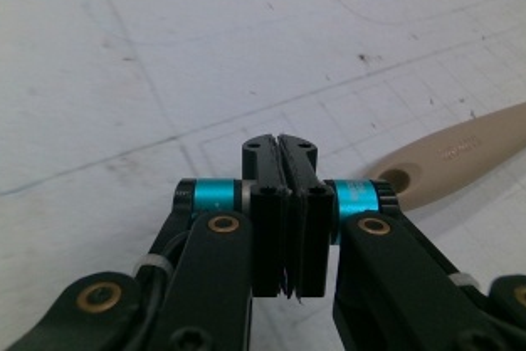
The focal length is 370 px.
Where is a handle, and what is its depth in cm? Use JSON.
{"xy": [473, 150], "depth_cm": 14.7}
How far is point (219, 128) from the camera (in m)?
0.149
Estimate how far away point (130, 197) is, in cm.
12.7
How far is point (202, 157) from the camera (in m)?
0.140
